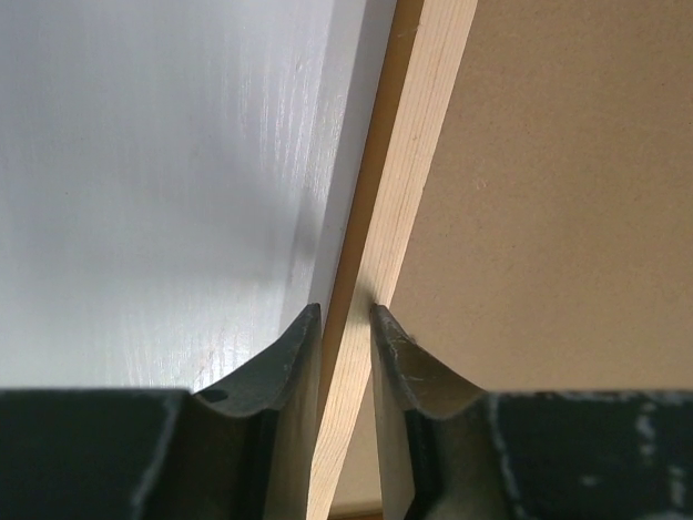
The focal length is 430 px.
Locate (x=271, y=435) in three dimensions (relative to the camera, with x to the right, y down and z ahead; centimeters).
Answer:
(-1.1, 2.6, 6.4)

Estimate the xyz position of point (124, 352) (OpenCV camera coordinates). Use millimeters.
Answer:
(-78, 32, 151)

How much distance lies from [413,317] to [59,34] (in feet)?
0.437

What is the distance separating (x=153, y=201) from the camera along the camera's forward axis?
130 millimetres

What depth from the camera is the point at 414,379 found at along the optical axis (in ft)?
0.275

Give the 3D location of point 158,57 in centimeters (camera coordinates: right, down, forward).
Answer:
(-5.0, -5.4, 11.3)

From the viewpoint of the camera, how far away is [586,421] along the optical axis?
32 millimetres

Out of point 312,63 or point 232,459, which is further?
point 312,63

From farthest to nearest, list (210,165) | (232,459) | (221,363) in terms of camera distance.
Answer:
1. (221,363)
2. (210,165)
3. (232,459)

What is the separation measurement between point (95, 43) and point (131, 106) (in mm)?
16

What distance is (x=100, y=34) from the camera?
10.8cm

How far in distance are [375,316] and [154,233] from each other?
7.3 centimetres

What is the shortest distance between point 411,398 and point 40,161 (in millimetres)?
116

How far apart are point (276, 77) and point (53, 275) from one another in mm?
90

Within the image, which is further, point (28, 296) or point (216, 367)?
point (216, 367)

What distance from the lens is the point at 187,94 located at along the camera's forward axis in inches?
4.70

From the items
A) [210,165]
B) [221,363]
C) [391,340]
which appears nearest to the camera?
[391,340]

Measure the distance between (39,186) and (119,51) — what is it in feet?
0.144

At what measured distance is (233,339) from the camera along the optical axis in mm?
160

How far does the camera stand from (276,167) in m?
0.134

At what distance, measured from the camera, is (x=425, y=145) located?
0.114 meters

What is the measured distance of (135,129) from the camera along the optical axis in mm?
120

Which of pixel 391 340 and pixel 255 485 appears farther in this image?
pixel 391 340
